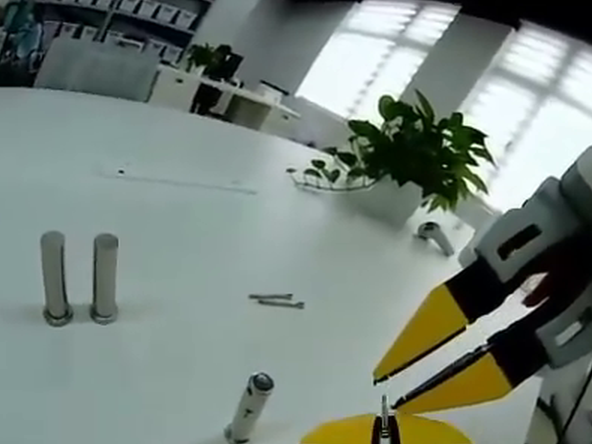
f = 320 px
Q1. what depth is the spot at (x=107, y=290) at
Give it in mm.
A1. 198 millimeters

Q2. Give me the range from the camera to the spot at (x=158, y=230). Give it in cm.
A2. 34.6 centimeters

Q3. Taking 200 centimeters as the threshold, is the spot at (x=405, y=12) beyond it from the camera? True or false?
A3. True

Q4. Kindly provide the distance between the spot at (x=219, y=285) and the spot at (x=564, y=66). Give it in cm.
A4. 289.1 centimeters

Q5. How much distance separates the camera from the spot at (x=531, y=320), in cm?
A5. 9.9 centimeters

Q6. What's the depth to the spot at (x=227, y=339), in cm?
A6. 24.6 centimeters

